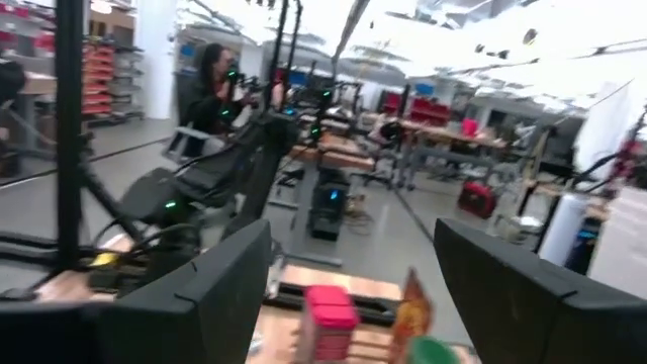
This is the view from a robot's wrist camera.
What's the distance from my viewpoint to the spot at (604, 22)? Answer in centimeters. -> About 387.9 centimeters.
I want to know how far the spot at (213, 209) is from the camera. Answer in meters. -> That's 0.510 meters.
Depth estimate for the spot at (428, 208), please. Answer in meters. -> I'd say 4.403 meters.
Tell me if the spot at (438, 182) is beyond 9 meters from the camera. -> No.
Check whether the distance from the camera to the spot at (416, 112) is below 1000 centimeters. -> Yes.
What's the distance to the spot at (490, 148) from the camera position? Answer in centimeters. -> Roughly 476.7 centimeters from the viewpoint.
